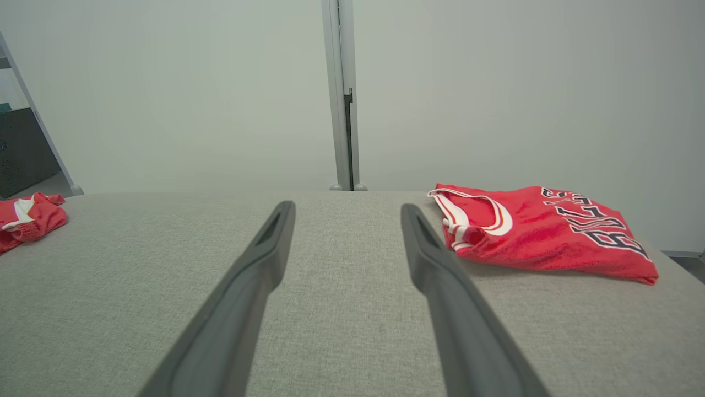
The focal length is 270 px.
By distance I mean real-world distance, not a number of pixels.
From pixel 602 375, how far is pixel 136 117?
1056 mm

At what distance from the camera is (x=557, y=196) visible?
1.203ft

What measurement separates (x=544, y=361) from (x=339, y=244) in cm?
21.1

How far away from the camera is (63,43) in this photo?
2.272 ft

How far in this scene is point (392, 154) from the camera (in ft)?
2.315

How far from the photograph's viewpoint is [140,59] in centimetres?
68.5

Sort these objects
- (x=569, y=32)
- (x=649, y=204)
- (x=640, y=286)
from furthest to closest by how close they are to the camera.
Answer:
(x=649, y=204) > (x=569, y=32) > (x=640, y=286)

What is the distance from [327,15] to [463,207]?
1.687 ft

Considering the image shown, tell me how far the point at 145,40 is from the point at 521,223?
0.907m

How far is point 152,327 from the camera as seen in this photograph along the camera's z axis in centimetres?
22.9

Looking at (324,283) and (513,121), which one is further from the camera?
(513,121)

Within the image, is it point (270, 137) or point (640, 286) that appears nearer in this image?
point (640, 286)

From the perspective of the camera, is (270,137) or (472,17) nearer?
(472,17)

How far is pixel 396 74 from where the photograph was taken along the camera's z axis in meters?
0.616

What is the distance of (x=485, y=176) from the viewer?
0.693 metres

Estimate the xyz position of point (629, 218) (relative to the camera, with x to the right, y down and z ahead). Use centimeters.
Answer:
(73.9, 6.3, 67.9)

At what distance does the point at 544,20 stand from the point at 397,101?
13.07 inches

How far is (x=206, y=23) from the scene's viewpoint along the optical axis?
62.3cm

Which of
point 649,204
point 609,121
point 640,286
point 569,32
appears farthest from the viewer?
point 649,204

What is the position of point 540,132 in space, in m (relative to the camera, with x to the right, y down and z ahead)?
(0.448, -0.147, 0.623)

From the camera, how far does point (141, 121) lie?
0.768 m

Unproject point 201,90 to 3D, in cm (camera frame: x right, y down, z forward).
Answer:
(-39.3, -27.5, 69.9)

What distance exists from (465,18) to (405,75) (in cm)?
15.9
